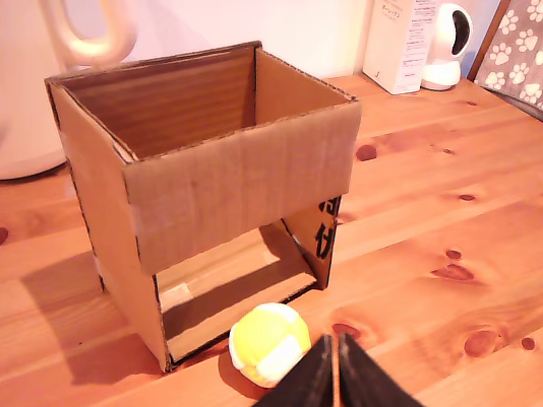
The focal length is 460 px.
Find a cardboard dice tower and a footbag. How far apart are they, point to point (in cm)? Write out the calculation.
Cardboard dice tower: pixel (242, 188), depth ≈ 26.6 cm
Footbag: pixel (269, 344), depth ≈ 31.2 cm
Gap in the image plane ≈ 10.1 cm
Depth gap = 31.2 - 26.6 = 4.6 cm
Total distance = √(gap in the image plane² + depth gap²) = √(10.1² + 4.6²) = 11.1 cm
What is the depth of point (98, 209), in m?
0.28
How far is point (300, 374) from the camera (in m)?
0.10
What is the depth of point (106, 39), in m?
0.41
